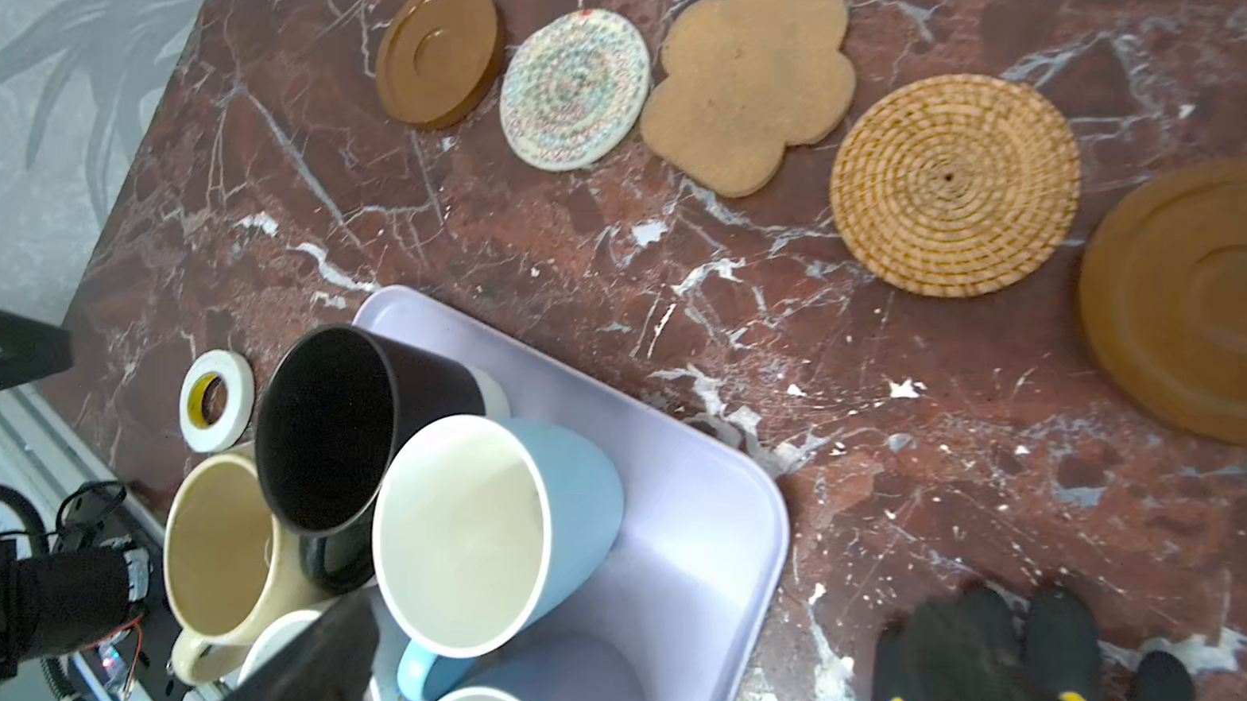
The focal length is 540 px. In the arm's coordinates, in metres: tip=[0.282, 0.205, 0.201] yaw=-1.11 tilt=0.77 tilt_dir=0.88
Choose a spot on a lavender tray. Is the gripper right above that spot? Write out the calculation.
Lavender tray: at (677, 597)
Going straight down, the gripper lands at: (768, 507)
Offset right in the picture ≈ -0.049 m
Offset up in the picture ≈ -0.043 m
Picture right, in the arm's axes = (cos(yaw), sin(yaw)) = (cos(-1.11), sin(-1.11)) = (0.445, -0.896)
Picture up, in the arm's axes = (-sin(yaw), cos(yaw)) = (0.896, 0.445)
Move = offset right * picture right + offset up * picture up = -0.049 * (0.445, -0.896) + (-0.043) * (0.896, 0.445) = (-0.060, 0.025) m
New position = tip + move = (0.282, 0.205) + (-0.060, 0.025) = (0.222, 0.230) m
Distance to move = sqrt((-0.060)^2 + 0.025^2) = 0.065 m
Lined up (within 0.02 m)? 0.065 >= 0.02, so no
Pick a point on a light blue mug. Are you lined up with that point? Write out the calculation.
Light blue mug: at (497, 511)
Going straight down, the gripper lands at: (768, 507)
Offset right in the picture ≈ -0.128 m
Offset up in the picture ≈ -0.001 m
Picture right, in the arm's axes = (cos(yaw), sin(yaw)) = (cos(-1.11), sin(-1.11)) = (0.445, -0.896)
Picture up, in the arm's axes = (-sin(yaw), cos(yaw)) = (0.896, 0.445)
Move = offset right * picture right + offset up * picture up = -0.128 * (0.445, -0.896) + (-0.001) * (0.896, 0.445) = (-0.058, 0.114) m
New position = tip + move = (0.282, 0.205) + (-0.058, 0.114) = (0.224, 0.319) m
Distance to move = sqrt((-0.058)^2 + 0.114^2) = 0.128 m
Lined up (within 0.02 m)? 0.128 >= 0.02, so no
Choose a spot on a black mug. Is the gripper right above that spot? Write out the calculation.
Black mug: at (359, 388)
Going straight down, the gripper lands at: (768, 507)
Offset right in the picture ≈ -0.208 m
Offset up in the picture ≈ 0.058 m
Picture right, in the arm's axes = (cos(yaw), sin(yaw)) = (cos(-1.11), sin(-1.11)) = (0.445, -0.896)
Picture up, in the arm's axes = (-sin(yaw), cos(yaw)) = (0.896, 0.445)
Move = offset right * picture right + offset up * picture up = -0.208 * (0.445, -0.896) + 0.058 * (0.896, 0.445) = (-0.041, 0.212) m
New position = tip + move = (0.282, 0.205) + (-0.041, 0.212) = (0.241, 0.417) m
Distance to move = sqrt((-0.041)^2 + 0.212^2) = 0.216 m
Lined up (within 0.02 m)? 0.216 >= 0.02, so no
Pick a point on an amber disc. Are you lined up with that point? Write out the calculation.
Amber disc: at (443, 44)
Going straight down, the gripper lands at: (768, 507)
Offset right in the picture ≈ -0.216 m
Offset up in the picture ≈ 0.300 m
Picture right, in the arm's axes = (cos(yaw), sin(yaw)) = (cos(-1.11), sin(-1.11)) = (0.445, -0.896)
Picture up, in the arm's axes = (-sin(yaw), cos(yaw)) = (0.896, 0.445)
Move = offset right * picture right + offset up * picture up = -0.216 * (0.445, -0.896) + 0.300 * (0.896, 0.445) = (0.173, 0.327) m
New position = tip + move = (0.282, 0.205) + (0.173, 0.327) = (0.455, 0.532) m
Distance to move = sqrt(0.173^2 + 0.327^2) = 0.370 m
Lined up (within 0.02 m)? 0.370 >= 0.02, so no
